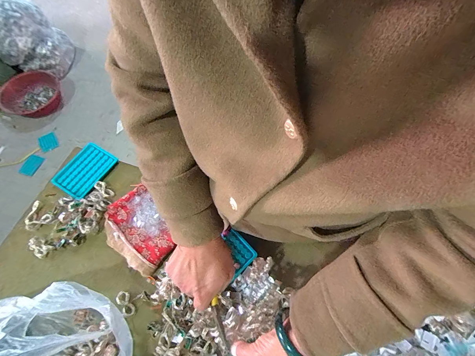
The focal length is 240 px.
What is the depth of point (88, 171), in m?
0.579
